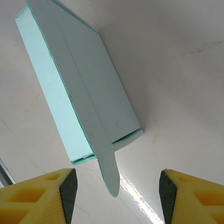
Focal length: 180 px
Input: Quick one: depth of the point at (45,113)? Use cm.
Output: 30 centimetres.
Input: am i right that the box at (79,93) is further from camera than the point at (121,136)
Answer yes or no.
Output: No.
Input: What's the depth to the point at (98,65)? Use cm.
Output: 20 centimetres.
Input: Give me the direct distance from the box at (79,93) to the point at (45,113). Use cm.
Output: 17 centimetres.
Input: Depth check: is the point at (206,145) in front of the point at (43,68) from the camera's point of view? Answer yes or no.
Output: No.
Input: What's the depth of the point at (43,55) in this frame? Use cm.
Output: 15 centimetres.
